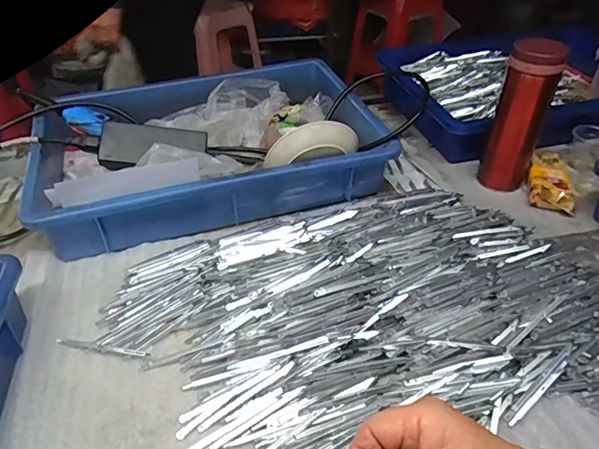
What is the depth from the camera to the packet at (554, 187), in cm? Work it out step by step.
Edge pixels: (551, 152), (551, 210)
Actual span across the line of sight ≈ 7.9 cm
Span in pixels = 210 − 152 = 58 px
Focal length ≈ 470 px
Distance from the camera = focal length × actual span ÷ span in pixels = 470 × 7.9 ÷ 58 = 64.0 cm
